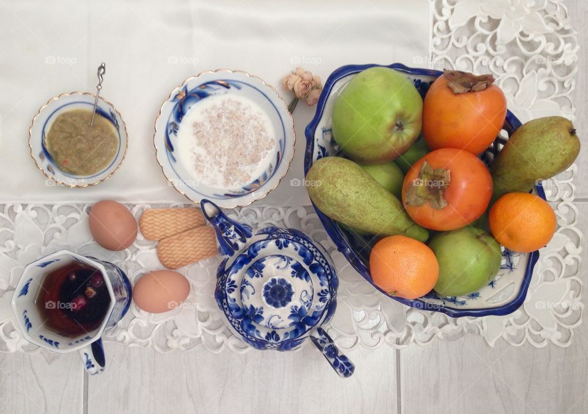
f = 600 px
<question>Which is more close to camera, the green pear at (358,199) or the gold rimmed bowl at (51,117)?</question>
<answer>The green pear.</answer>
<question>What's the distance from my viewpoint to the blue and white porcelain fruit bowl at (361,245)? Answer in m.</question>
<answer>0.555 meters.</answer>
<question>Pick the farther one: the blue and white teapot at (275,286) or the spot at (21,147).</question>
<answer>The spot at (21,147).</answer>
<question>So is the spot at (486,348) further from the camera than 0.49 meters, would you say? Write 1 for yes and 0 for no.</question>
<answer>1</answer>
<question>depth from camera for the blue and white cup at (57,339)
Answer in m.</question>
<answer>0.563 meters.</answer>
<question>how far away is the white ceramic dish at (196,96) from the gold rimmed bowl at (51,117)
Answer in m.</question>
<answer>0.152 meters.</answer>
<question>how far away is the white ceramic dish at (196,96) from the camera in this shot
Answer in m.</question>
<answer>0.612 meters.</answer>
